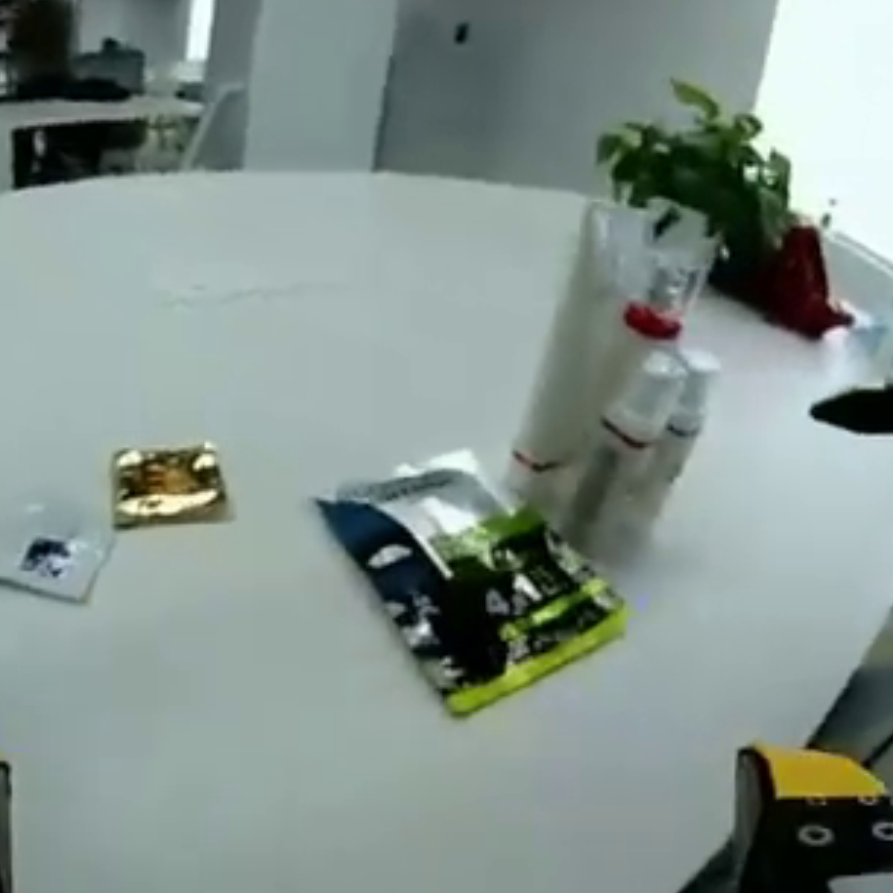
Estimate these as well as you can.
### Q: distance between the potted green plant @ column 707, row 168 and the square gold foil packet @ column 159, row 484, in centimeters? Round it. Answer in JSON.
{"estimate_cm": 97}

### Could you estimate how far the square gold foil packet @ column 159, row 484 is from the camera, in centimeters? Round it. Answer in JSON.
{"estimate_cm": 35}

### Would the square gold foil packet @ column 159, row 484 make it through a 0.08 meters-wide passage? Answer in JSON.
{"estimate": true}

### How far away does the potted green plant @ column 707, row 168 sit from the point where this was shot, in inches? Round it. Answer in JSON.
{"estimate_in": 32}

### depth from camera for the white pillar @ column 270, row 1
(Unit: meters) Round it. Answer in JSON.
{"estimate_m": 2.17}

